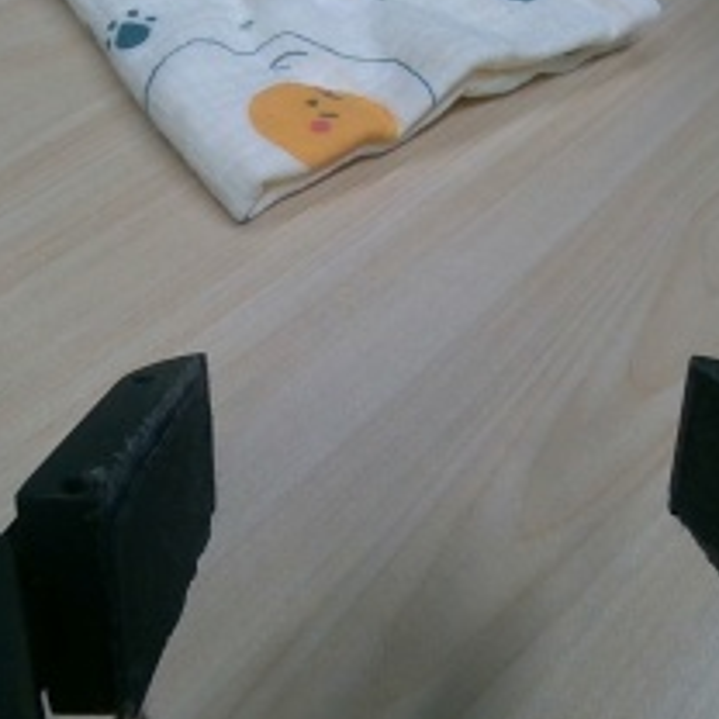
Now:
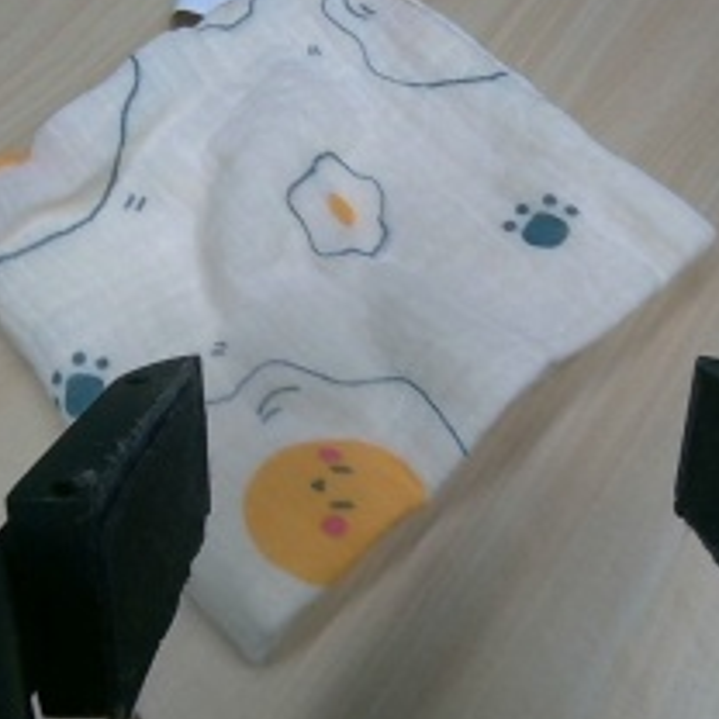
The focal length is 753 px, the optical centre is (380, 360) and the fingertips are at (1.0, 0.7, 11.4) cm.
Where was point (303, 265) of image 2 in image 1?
out of view
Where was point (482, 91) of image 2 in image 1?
out of view
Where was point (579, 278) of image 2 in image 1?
[544, 17]
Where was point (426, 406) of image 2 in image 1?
[409, 73]
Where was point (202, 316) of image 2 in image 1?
[237, 9]
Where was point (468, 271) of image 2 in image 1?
[457, 9]
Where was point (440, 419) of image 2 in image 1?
[419, 79]
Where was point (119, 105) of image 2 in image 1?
out of view
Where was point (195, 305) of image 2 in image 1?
[232, 3]
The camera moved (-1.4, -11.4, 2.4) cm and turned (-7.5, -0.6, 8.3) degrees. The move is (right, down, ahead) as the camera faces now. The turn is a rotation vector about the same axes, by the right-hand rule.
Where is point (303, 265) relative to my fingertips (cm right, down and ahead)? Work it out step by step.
In image 1: out of view, so can't triangulate
Estimated depth ≈ 18.7 cm
Right of the camera = (x − centre x) × depth / focal length = (303 − 380) × 18.7 / 753 = -1.9 cm
Down from the camera = (y − centre y) × depth / focal length = (265 − 360) × 18.7 / 753 = -2.4 cm
Offset = (right, down, depth) − fingertips = (-1.9, -2.4, 18.7) − (1.0, 0.7, 11.4) = (-2.9, -3.1, 7.3) cm
Between the fingers? no
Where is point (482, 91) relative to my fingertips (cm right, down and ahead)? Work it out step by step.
In image 1: out of view, so can't triangulate
Estimated depth ≈ 20.2 cm
Right of the camera = (x − centre x) × depth / focal length = (482 − 380) × 20.2 / 753 = 2.7 cm
Down from the camera = (y − centre y) × depth / focal length = (91 − 360) × 20.2 / 753 = -7.2 cm
Offset = (right, down, depth) − fingertips = (2.7, -7.2, 20.2) − (1.0, 0.7, 11.4) = (1.7, -7.9, 8.8) cm
Between the fingers? no
